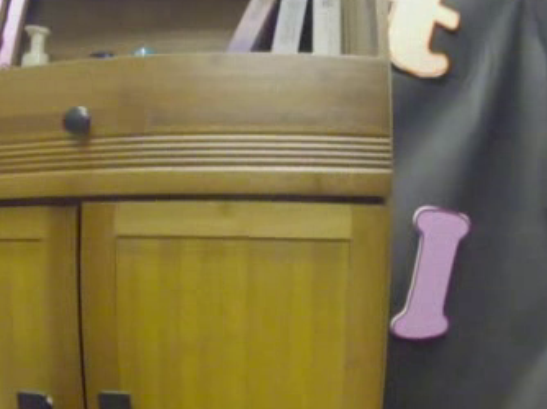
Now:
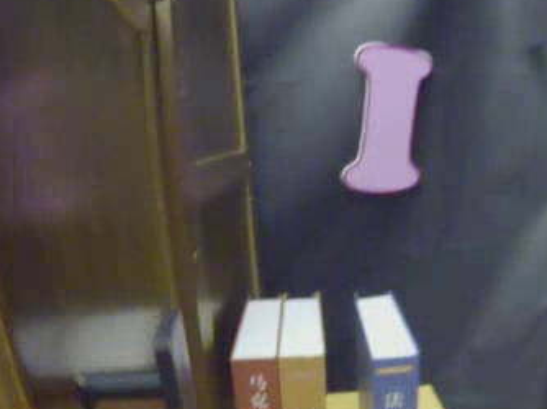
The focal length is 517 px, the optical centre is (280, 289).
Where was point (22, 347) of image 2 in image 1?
moved
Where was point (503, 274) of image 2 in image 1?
[508, 406]
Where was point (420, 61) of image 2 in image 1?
[461, 223]
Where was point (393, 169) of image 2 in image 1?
[430, 318]
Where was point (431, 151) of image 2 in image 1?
[459, 302]
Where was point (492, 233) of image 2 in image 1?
[502, 371]
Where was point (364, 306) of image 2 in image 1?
out of view
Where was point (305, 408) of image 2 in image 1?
out of view
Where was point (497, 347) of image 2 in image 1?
out of view
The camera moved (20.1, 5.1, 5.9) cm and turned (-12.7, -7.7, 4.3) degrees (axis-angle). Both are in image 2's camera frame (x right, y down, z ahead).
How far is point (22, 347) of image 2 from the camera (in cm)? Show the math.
Match in image 1: it moved, so can't triangulate
Depth by eye ≈ 10.2 cm
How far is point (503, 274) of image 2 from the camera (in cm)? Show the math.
Match in image 1: (508, 406)
Lens distortion: too large to triangulate
Depth by eye ≈ 84.5 cm
